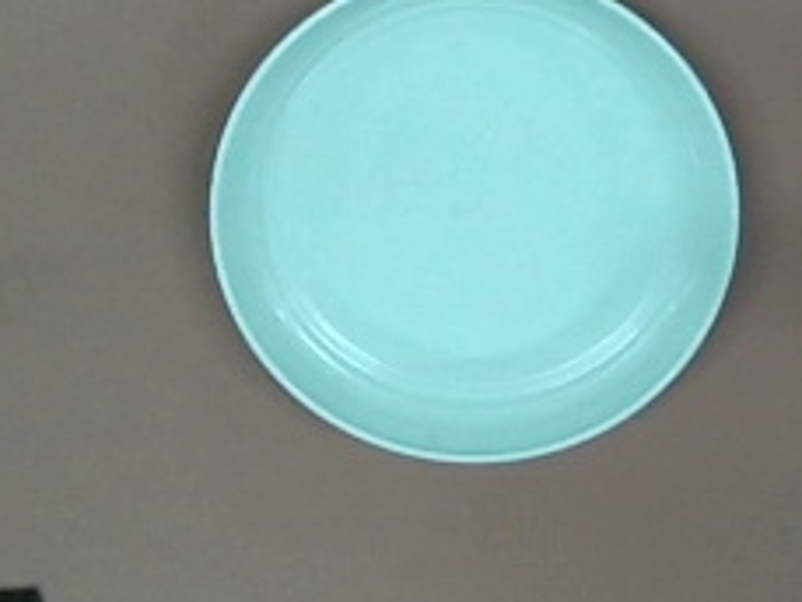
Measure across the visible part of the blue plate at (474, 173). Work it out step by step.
Real span ≈ 19.7 cm
Opposite edges: (211, 213), (737, 213)
Apparent span = 737 - 211 = 526 px
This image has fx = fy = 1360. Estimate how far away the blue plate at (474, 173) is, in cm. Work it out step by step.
Depth = focal length * real span / apparent span = 1360 * 19.7 / 526 = 50.9 cm
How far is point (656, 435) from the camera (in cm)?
56.2
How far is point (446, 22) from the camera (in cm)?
50.8
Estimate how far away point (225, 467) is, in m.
0.560
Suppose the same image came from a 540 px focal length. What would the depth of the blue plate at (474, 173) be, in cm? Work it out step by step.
Depth = focal length * real span / apparent span = 540 * 19.7 / 526 = 20.2 cm
